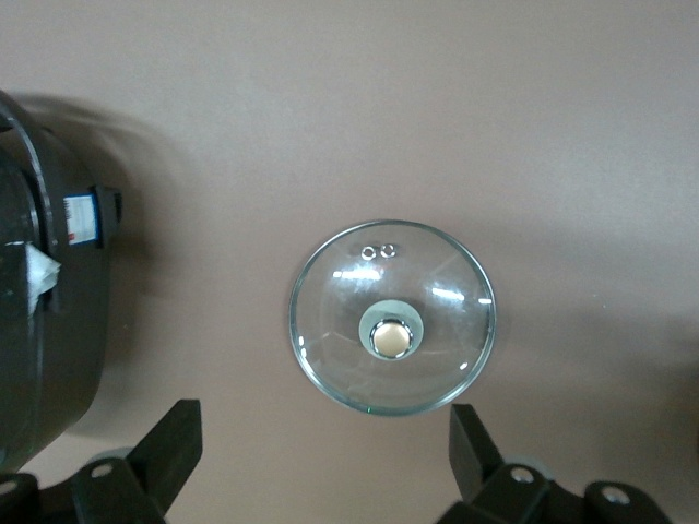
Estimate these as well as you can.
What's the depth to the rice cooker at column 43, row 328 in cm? It's about 36.1 cm away.
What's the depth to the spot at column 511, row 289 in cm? It's about 48.5 cm away.
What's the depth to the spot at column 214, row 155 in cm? It's about 47.1 cm away.
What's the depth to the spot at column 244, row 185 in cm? It's about 47.6 cm away.
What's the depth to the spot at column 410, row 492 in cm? It's about 54.5 cm away.
